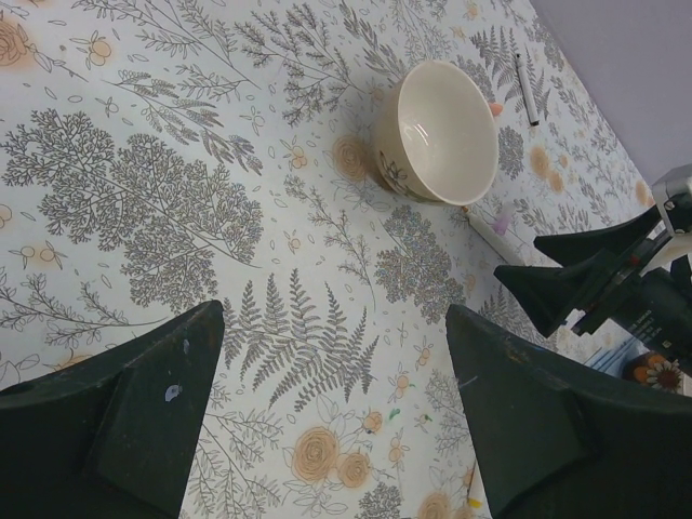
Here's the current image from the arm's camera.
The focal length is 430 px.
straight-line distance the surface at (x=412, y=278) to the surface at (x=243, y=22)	25 cm
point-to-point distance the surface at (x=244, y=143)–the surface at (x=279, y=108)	4 cm
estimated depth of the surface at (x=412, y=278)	39 cm
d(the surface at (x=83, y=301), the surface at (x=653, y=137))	77 cm
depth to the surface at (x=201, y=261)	28 cm
